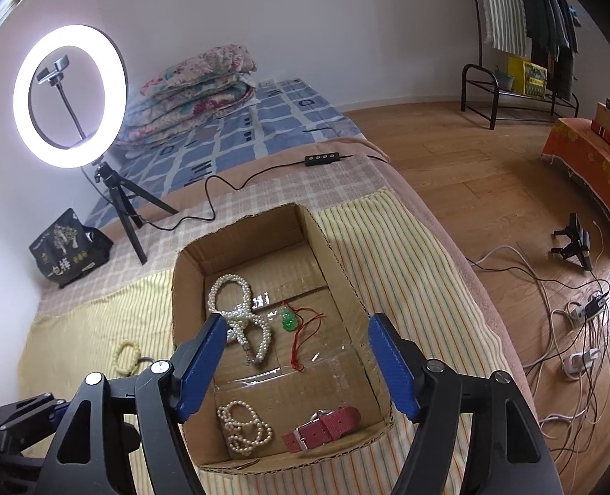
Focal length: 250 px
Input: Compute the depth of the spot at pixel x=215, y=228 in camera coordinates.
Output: 410 millimeters
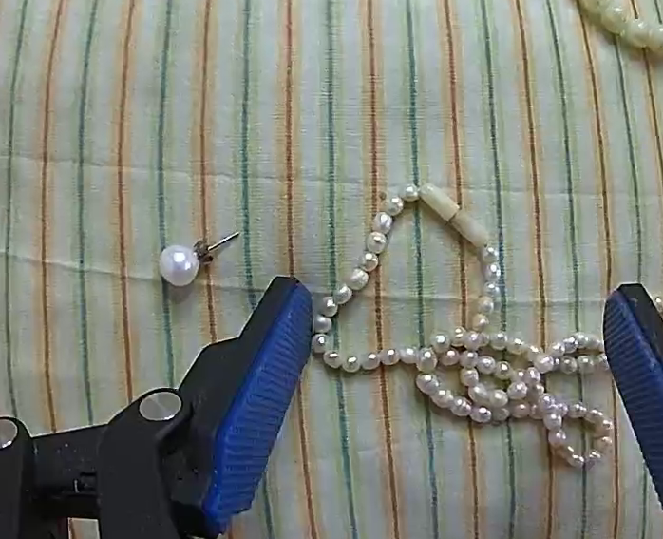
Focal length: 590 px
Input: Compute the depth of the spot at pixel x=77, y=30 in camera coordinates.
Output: 118 millimeters
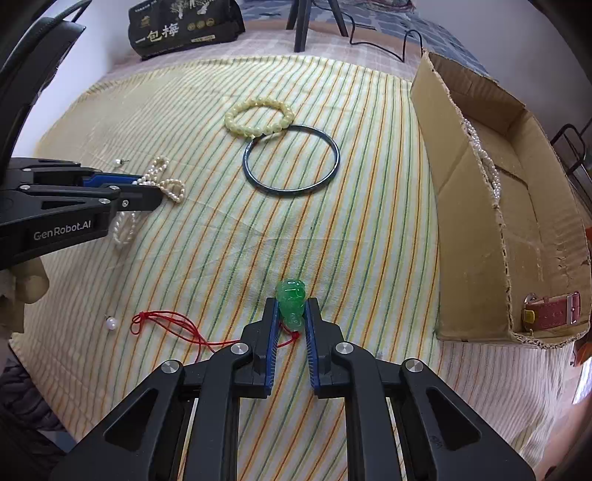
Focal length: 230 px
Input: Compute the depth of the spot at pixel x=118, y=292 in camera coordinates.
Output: 126 millimeters
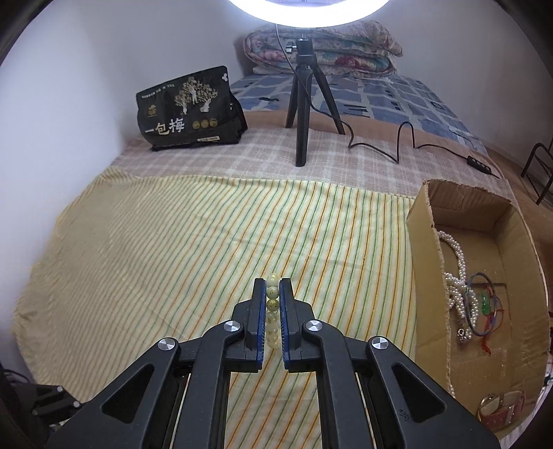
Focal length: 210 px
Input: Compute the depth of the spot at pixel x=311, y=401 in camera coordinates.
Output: 126 millimeters
